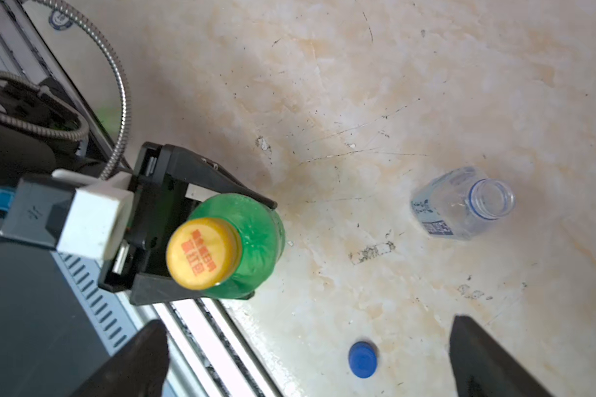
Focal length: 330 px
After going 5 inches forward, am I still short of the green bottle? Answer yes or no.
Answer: No.
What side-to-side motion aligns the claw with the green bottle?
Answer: Left 1.8 inches.
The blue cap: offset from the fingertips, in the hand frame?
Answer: Right 2.2 inches, down 10.5 inches and forward 7.1 inches.
